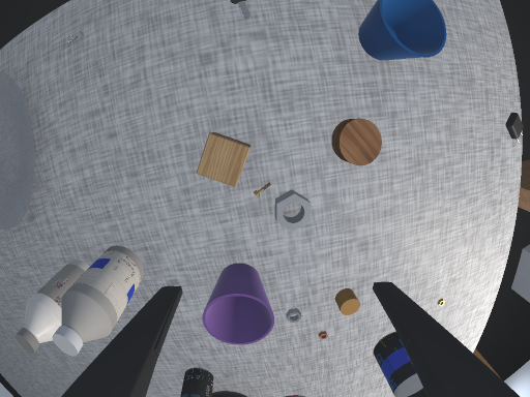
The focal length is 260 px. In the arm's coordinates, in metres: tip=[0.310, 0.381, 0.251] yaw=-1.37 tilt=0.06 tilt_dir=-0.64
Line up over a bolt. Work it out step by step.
Bolt: pixel (262, 189)
Going straight down, the gripper lands at: (259, 186)
Gap right in the image ~ 0.004 m
Gap up in the image ~ -0.002 m
Image right, in the arm's axes = (cos(yaw), sin(yaw)) = (cos(-1.37), sin(-1.37)) = (0.199, -0.980)
Image up, in the arm's axes = (-sin(yaw), cos(yaw)) = (0.980, 0.199)
Move = gap right * image right + gap up * image up = 0.004 * (0.199, -0.980) + (-0.002) * (0.980, 0.199) = (-0.001, -0.004) m
Goal = tip + move = (0.310, 0.381) + (-0.001, -0.004) = (0.309, 0.377) m
Length of the move = sqrt((-0.001)**2 + (-0.004)**2) = 0.004 m
Already lined up (within 0.02 m)? 0.004 < 0.02, so yes
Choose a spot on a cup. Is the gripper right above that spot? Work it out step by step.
Cup: pixel (237, 310)
Going straight down, the gripper lands at: (259, 186)
Gap right in the image ~ -0.031 m
Gap up in the image ~ -0.155 m
Image right, in the arm's axes = (cos(yaw), sin(yaw)) = (cos(-1.37), sin(-1.37)) = (0.199, -0.980)
Image up, in the arm's axes = (-sin(yaw), cos(yaw)) = (0.980, 0.199)
Move = gap right * image right + gap up * image up = -0.031 * (0.199, -0.980) + (-0.155) * (0.980, 0.199) = (-0.158, 0.000) m
Goal = tip + move = (0.310, 0.381) + (-0.158, 0.000) = (0.152, 0.381) m
Length of the move = sqrt((-0.158)**2 + 0.000**2) = 0.158 m
Lined up (within 0.02 m)? 0.158 >= 0.02, so no
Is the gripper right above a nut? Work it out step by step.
Nut: pixel (299, 216)
Going straight down, the gripper lands at: (259, 186)
Gap right in the image ~ 0.047 m
Gap up in the image ~ -0.034 m
Image right, in the arm's axes = (cos(yaw), sin(yaw)) = (cos(-1.37), sin(-1.37)) = (0.199, -0.980)
Image up, in the arm's axes = (-sin(yaw), cos(yaw)) = (0.980, 0.199)
Move = gap right * image right + gap up * image up = 0.047 * (0.199, -0.980) + (-0.034) * (0.980, 0.199) = (-0.024, -0.053) m
Goal = tip + move = (0.310, 0.381) + (-0.024, -0.053) = (0.286, 0.328) m
Length of the move = sqrt((-0.024)**2 + (-0.053)**2) = 0.058 m
Lined up (within 0.02 m)? 0.058 >= 0.02, so no
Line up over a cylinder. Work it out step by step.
Cylinder: pixel (356, 141)
Going straight down, the gripper lands at: (259, 186)
Gap right in the image ~ 0.104 m
Gap up in the image ~ 0.056 m
Image right, in the arm's axes = (cos(yaw), sin(yaw)) = (cos(-1.37), sin(-1.37)) = (0.199, -0.980)
Image up, in the arm's axes = (-sin(yaw), cos(yaw)) = (0.980, 0.199)
Move = gap right * image right + gap up * image up = 0.104 * (0.199, -0.980) + 0.056 * (0.980, 0.199) = (0.076, -0.091) m
Goal = tip + move = (0.310, 0.381) + (0.076, -0.091) = (0.386, 0.290) m
Length of the move = sqrt(0.076**2 + (-0.091)**2) = 0.119 m
Already lined up (within 0.02 m)? 0.119 >= 0.02, so no
